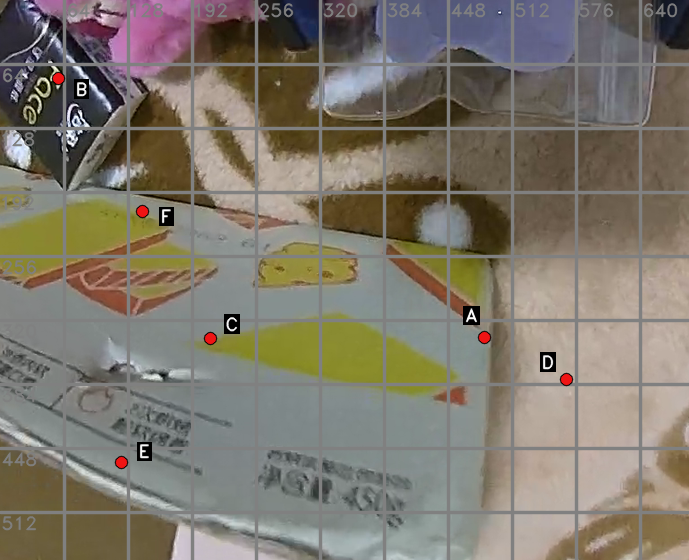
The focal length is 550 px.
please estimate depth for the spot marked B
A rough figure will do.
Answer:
6 inches
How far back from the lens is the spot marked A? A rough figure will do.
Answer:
5 inches
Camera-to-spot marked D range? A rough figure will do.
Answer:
7 inches
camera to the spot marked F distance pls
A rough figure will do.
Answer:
7 inches
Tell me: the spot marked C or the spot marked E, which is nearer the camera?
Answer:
the spot marked E
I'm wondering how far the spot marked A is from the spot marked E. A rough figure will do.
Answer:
3 inches
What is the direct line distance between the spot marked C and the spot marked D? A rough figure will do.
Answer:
5 inches
